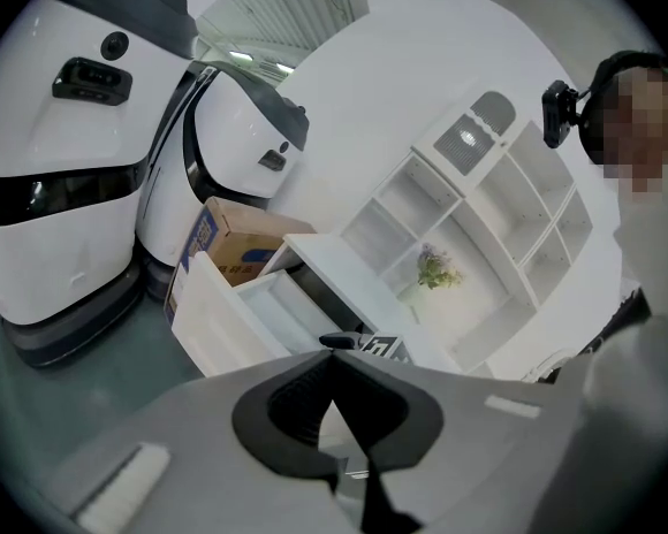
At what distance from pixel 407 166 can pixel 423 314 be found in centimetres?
79.2

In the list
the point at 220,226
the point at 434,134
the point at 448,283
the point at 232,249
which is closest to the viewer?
the point at 220,226

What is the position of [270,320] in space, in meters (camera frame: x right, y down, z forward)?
(-0.171, 0.144, 0.439)

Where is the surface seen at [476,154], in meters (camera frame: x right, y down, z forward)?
(0.578, -0.456, 0.515)

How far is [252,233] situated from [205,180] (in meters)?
0.294

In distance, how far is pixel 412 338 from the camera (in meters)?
0.523

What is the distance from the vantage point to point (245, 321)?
0.184 meters

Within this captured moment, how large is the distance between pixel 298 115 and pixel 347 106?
0.524 m

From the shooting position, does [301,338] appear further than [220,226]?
Yes

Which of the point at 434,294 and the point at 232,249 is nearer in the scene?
the point at 232,249

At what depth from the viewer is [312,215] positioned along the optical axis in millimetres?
1002

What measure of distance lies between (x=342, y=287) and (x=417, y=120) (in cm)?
104.6

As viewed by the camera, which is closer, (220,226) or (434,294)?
(220,226)

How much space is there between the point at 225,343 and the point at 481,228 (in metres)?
0.935

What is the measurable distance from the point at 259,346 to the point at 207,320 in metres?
0.092

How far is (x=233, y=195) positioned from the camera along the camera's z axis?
0.607m

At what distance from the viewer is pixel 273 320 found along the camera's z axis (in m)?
0.448

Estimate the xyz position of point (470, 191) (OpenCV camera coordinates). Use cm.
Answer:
(53.7, -29.7, 55.0)

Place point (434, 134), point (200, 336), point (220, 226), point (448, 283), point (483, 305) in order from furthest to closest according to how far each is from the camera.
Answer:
1. point (483, 305)
2. point (448, 283)
3. point (434, 134)
4. point (220, 226)
5. point (200, 336)

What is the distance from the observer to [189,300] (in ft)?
0.693

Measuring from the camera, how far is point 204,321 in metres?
0.209

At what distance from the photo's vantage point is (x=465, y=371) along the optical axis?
2.286 feet

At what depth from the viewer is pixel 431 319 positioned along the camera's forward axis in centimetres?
91.8
